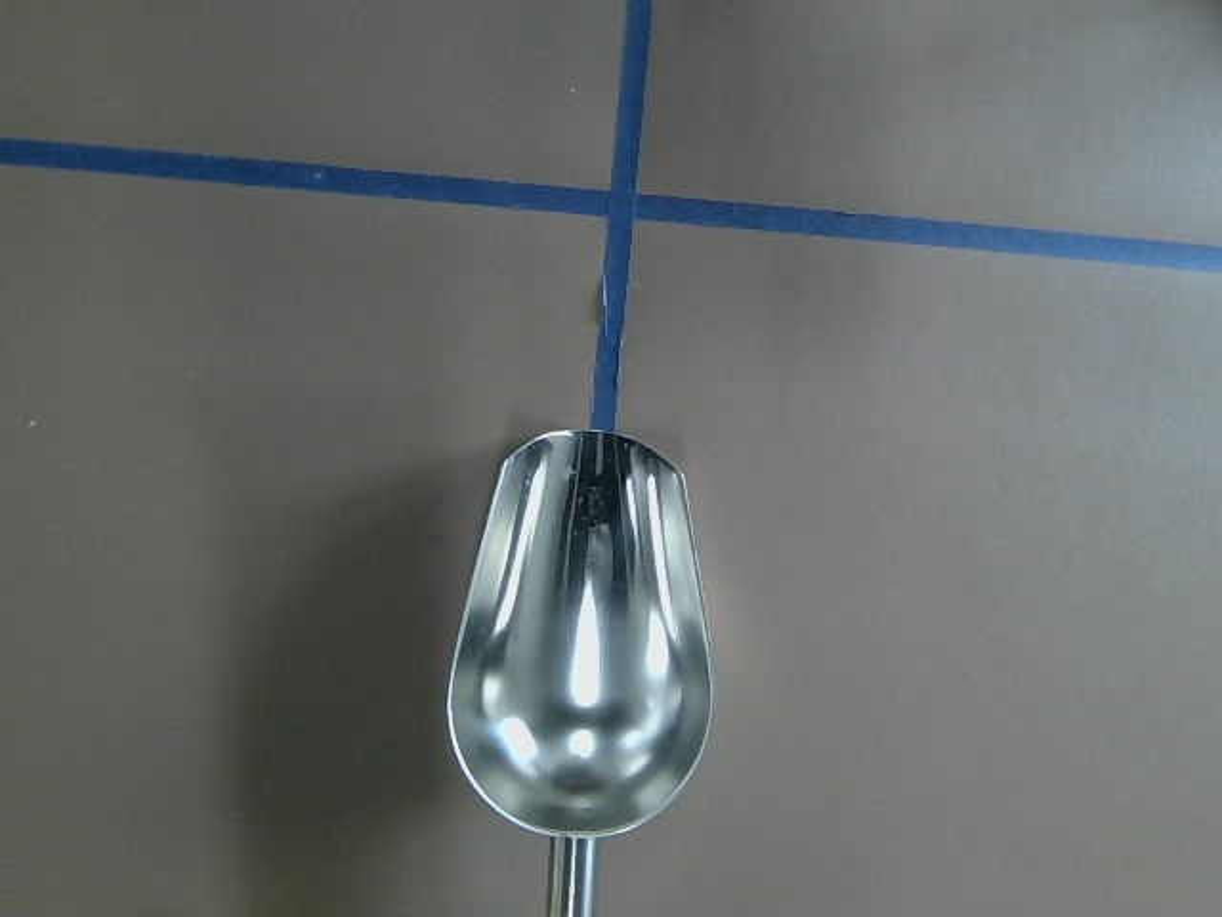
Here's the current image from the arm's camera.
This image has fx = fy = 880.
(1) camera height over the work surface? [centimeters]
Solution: 35.4 centimetres
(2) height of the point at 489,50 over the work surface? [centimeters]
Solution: 0.0 centimetres
